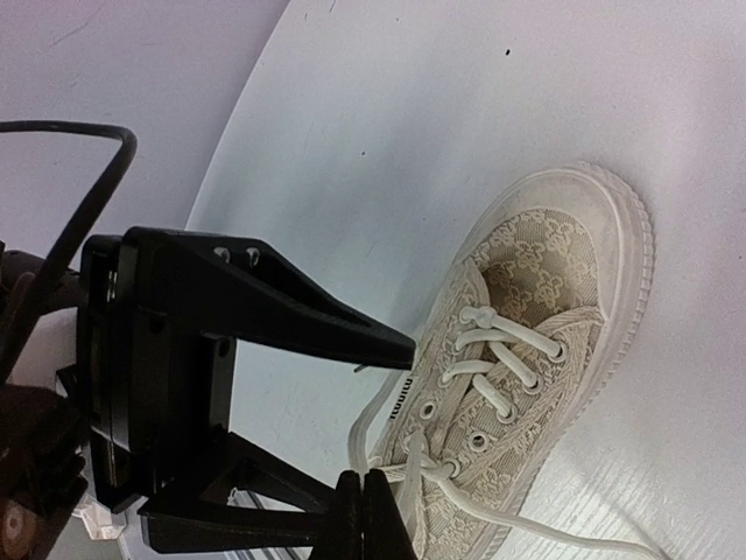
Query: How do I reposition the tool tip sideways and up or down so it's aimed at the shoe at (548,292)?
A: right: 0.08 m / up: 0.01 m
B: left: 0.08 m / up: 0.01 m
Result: A
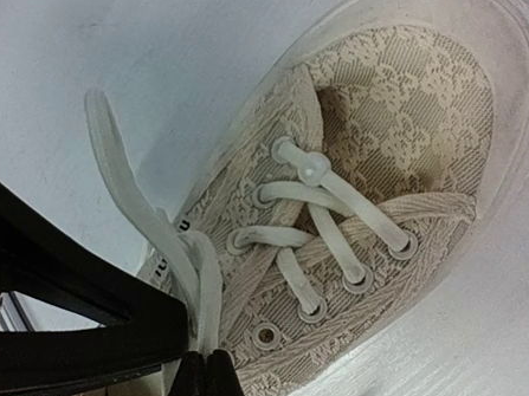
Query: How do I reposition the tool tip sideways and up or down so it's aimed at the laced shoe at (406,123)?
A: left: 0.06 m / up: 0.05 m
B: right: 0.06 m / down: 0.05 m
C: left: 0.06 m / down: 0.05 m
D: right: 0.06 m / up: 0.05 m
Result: D
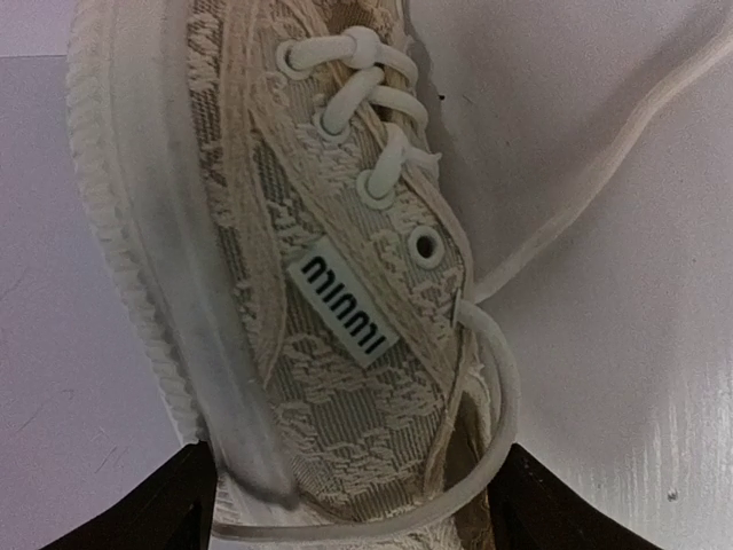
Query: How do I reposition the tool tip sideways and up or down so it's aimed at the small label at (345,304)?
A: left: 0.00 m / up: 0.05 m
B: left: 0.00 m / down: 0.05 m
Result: A
